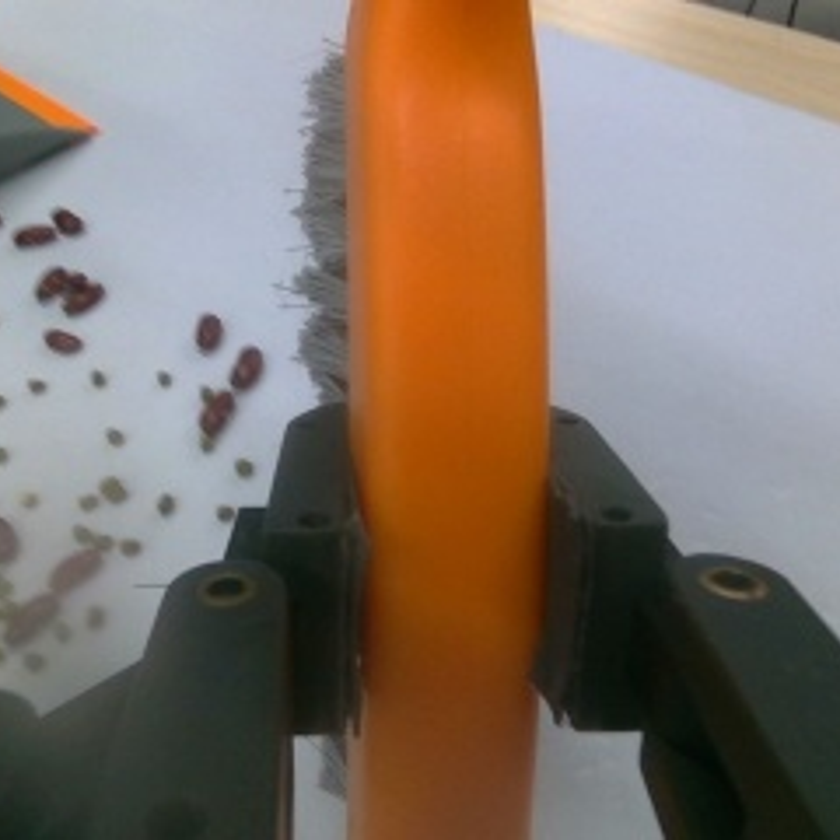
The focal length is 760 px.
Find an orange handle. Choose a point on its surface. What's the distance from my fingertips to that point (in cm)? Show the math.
Where the fingertips would meet: pixel (423, 462), depth ≈ 11.2 cm
Orange handle: pixel (449, 393), depth ≈ 8.0 cm
Forward = object depth − fingertip depth = 8.0 − 11.2 = -3.2 cm
Right of the fingertips ≈ 0.0 cm
Down from the fingertips ≈ -0.9 cm
Straight-line distance = √(forward² + right² + down²) = √((-3.2)² + 0.0² + (-0.9)²) = 3.3 cm
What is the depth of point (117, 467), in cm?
23.2
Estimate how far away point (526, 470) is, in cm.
8.1
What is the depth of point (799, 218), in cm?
27.7
